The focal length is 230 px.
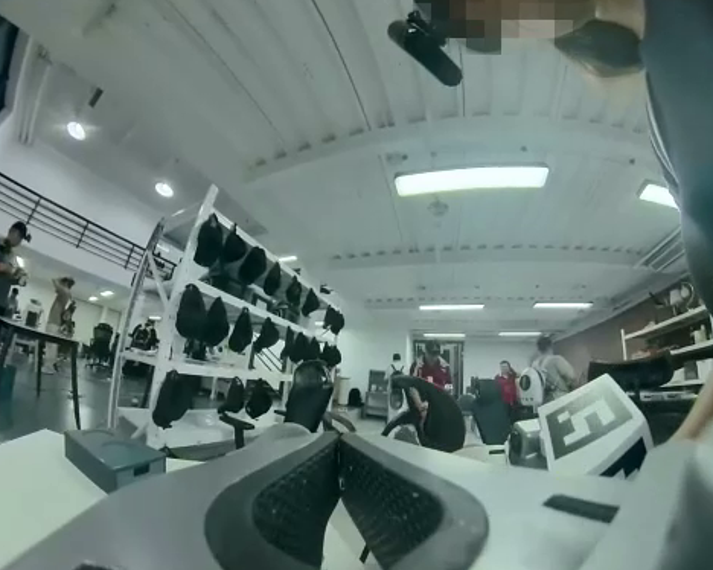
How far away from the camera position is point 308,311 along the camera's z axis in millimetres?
2128

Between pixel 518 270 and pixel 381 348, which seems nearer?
pixel 518 270

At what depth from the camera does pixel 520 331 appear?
547.0 cm

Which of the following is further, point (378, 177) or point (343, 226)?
point (343, 226)

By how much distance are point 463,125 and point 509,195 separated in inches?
43.67

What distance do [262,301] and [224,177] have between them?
1335mm

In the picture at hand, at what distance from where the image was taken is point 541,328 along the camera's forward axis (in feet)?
17.618

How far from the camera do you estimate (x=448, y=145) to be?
1.862m

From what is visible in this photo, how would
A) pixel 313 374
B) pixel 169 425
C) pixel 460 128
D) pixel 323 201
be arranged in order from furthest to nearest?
pixel 323 201
pixel 460 128
pixel 313 374
pixel 169 425

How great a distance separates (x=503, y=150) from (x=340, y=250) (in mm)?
2602

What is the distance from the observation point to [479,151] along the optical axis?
185.6 cm

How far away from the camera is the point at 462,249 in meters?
3.382

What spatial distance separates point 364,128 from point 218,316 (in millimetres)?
1840

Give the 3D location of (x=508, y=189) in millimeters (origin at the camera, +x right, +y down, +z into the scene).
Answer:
(1606, -1049, 2207)

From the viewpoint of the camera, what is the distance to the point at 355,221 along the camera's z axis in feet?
9.946

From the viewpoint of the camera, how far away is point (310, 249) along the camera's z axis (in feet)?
11.604

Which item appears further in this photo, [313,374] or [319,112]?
[319,112]

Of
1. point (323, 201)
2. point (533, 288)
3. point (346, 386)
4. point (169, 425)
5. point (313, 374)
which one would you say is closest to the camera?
point (169, 425)

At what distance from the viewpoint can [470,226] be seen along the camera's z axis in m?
2.871

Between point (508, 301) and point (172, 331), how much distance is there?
585.0cm

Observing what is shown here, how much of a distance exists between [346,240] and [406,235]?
86.5 cm

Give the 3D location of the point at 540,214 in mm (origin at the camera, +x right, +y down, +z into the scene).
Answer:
(2214, -917, 2416)

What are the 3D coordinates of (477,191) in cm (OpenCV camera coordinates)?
(129.2, -102.7, 231.1)
